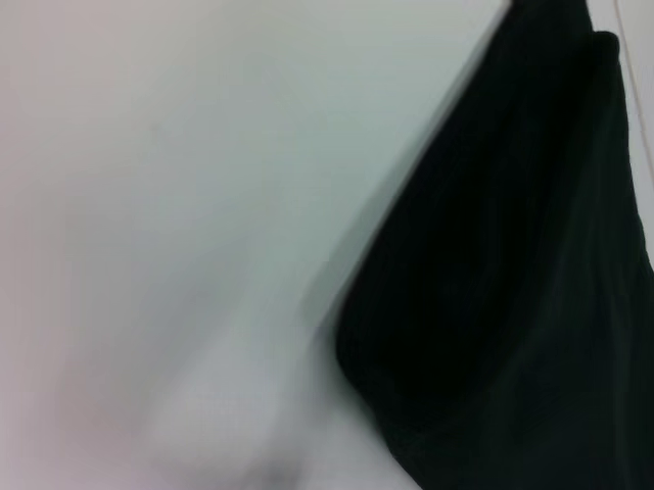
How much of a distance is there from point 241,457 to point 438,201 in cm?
11.0

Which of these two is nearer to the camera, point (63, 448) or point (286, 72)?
point (63, 448)

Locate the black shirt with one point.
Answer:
(511, 306)

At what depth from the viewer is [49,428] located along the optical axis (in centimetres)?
12.7

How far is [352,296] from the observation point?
196 millimetres

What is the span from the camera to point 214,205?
0.498 feet

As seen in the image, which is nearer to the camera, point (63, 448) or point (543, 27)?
point (63, 448)

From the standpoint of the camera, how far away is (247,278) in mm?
162

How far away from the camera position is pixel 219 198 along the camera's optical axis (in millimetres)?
153

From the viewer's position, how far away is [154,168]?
0.455ft

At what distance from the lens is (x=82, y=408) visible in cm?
13.2

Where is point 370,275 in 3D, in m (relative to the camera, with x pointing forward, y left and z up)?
(0.201, -0.016, -0.009)

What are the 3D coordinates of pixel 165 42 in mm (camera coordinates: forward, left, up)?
(138, 34, 45)

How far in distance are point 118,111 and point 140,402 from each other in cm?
6.5

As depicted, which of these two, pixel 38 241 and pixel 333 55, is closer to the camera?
pixel 38 241

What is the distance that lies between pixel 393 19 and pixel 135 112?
0.100 m

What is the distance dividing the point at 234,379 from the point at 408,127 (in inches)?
4.03

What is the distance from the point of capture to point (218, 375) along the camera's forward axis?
0.159 metres
